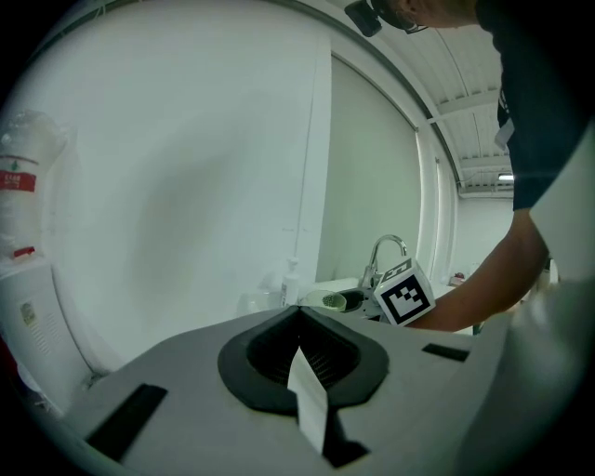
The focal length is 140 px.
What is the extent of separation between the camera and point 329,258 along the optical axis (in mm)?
708

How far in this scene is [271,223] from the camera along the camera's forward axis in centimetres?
41.5

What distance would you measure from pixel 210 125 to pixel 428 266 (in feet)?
6.676

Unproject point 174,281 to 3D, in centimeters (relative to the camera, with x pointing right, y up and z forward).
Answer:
(-34.4, -12.1, 30.1)

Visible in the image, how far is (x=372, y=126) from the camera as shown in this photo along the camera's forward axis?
815 millimetres

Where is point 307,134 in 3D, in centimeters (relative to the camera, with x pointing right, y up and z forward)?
(2.8, 37.2, 43.7)

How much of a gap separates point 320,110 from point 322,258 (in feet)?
2.190

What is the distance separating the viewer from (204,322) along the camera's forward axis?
1.119 ft

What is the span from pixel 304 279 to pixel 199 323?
1.230 ft

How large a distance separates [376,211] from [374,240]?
0.197m

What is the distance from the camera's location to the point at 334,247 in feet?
2.351

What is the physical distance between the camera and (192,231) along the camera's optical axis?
1.048 ft

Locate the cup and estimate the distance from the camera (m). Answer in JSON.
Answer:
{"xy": [326, 300], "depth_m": 0.284}

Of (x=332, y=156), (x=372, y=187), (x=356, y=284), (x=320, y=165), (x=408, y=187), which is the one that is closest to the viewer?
(x=320, y=165)

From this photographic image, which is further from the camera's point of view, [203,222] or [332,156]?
[332,156]

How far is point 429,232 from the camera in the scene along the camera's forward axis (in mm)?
1243

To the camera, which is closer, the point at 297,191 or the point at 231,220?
the point at 231,220

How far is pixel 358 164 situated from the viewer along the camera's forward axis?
757mm
